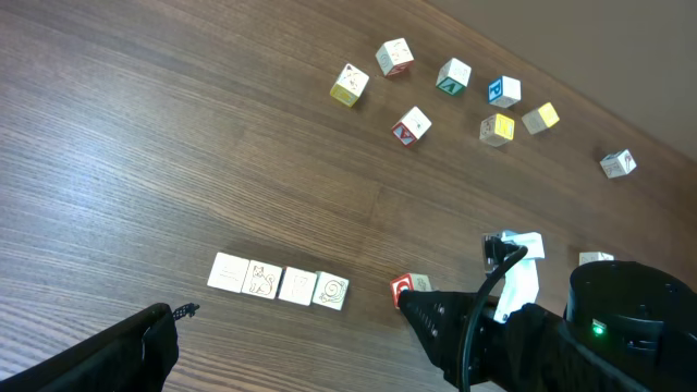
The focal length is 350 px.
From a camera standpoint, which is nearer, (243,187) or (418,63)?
(243,187)

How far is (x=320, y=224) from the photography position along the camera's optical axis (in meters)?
0.379

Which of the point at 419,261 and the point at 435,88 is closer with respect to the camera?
the point at 419,261

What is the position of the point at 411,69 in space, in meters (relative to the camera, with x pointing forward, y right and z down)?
(0.459, 0.080, -0.166)

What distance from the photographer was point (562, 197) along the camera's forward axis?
508 mm

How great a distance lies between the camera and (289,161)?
38.0 cm

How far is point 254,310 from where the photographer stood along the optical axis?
1.120 ft

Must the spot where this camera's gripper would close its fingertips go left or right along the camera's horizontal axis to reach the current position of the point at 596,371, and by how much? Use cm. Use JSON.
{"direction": "right", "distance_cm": 4.8}

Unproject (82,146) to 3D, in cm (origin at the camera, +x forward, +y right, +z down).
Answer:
(31.8, -24.3, -4.6)

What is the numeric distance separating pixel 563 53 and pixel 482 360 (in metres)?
0.458

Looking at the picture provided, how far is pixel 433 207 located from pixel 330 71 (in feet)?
0.672

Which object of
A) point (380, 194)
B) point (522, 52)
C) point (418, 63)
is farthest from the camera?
point (522, 52)

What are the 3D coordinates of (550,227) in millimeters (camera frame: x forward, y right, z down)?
(490, 279, 42)

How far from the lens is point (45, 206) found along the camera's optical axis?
11.82 inches

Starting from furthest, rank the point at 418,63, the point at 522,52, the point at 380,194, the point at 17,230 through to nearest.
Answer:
1. the point at 522,52
2. the point at 418,63
3. the point at 380,194
4. the point at 17,230

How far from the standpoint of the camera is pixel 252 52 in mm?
390

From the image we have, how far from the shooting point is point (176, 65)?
1.178ft

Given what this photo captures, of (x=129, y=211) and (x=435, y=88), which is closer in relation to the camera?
(x=129, y=211)

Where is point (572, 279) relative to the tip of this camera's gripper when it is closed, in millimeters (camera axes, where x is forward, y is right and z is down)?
(121, 138, 17)

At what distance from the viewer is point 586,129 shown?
0.555m

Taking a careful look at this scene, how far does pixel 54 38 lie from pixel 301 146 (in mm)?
248

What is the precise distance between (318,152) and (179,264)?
179 mm

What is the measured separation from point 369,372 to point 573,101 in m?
0.508

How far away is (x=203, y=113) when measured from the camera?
0.359 m

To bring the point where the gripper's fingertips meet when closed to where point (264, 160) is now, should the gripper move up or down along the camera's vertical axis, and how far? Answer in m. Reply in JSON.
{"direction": "up", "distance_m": 0.072}

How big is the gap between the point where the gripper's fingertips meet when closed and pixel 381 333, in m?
0.309

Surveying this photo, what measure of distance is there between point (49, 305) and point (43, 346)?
0.032 metres
